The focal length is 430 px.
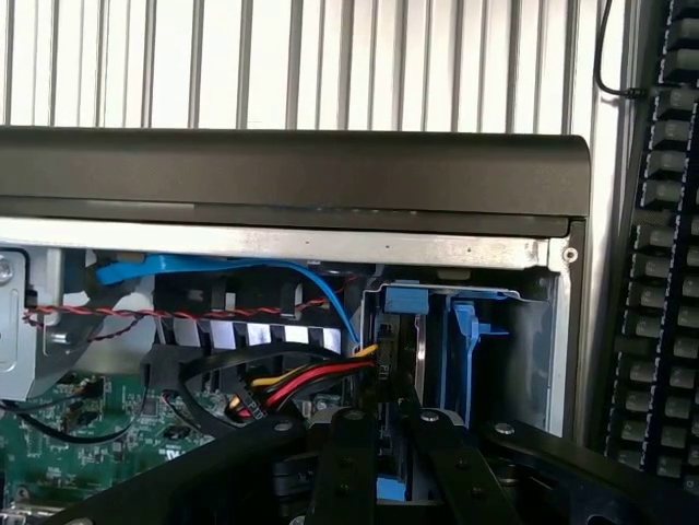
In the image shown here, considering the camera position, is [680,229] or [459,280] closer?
[459,280]

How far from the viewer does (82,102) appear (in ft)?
1.148

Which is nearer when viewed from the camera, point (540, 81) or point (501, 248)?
point (501, 248)

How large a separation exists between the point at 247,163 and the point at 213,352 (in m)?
0.126

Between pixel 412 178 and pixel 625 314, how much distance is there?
22.2 cm

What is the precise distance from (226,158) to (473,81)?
0.235 m

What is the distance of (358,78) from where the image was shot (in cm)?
32.8

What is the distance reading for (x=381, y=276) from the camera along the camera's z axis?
0.575ft

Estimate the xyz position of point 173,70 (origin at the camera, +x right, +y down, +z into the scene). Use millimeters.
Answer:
(-141, -158, 342)

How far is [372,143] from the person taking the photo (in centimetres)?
15.3

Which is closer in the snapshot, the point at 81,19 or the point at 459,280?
the point at 459,280

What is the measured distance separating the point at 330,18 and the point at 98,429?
1.198ft

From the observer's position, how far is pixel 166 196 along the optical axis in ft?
0.522

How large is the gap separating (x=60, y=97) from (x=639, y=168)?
1.461ft

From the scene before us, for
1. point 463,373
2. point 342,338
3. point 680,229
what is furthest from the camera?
point 680,229

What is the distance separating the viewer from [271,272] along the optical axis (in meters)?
0.223

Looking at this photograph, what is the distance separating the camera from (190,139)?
161 millimetres

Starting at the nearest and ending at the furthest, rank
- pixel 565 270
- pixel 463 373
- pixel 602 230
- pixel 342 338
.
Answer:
1. pixel 565 270
2. pixel 463 373
3. pixel 342 338
4. pixel 602 230

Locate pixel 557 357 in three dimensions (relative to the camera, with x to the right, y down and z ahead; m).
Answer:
(0.072, 0.031, 0.148)

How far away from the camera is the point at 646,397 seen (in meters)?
0.270

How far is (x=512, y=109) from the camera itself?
0.316 meters

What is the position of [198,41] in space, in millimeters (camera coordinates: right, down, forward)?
(-120, -180, 340)

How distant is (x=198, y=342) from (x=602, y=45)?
33.9 centimetres
